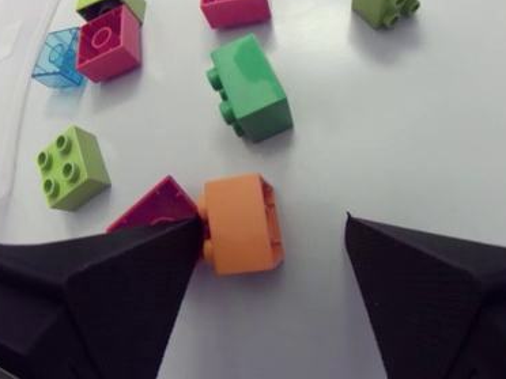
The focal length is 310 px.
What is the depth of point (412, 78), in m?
0.133
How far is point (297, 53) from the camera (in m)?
0.144
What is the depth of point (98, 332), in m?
0.041
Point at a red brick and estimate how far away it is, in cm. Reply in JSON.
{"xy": [157, 205], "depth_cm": 11.5}
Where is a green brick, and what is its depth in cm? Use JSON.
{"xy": [250, 88], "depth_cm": 10.8}
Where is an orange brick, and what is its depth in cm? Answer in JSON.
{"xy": [246, 224], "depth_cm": 9.0}
